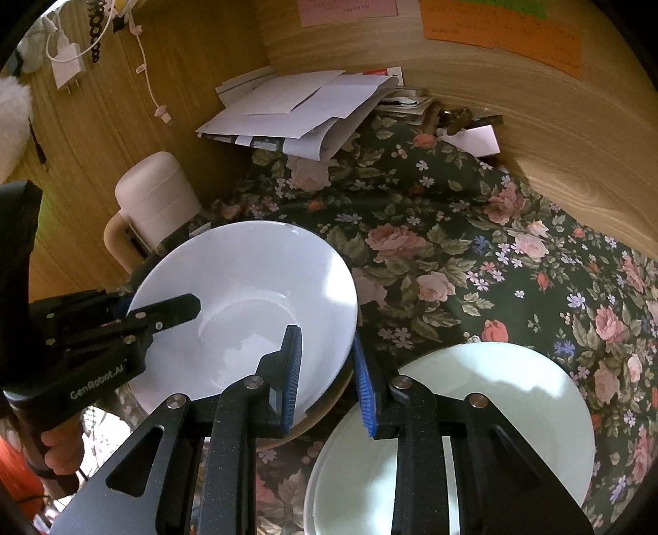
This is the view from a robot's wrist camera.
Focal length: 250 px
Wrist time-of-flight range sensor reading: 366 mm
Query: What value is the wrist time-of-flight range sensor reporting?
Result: The wrist time-of-flight range sensor is reporting 366 mm.
Query: What's the depth of the wide white bowl seen at (x=246, y=296) in this frame? In cm, please.
Result: 17.8 centimetres
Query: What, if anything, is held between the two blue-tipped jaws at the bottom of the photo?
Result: Nothing appears to be held between them.
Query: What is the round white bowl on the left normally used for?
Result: Holding or serving food
Query: camera to the floral cloth seen at (x=452, y=255) distance pls
In cm, please.
Result: 22.6 centimetres
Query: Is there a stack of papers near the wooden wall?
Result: Yes, there is.
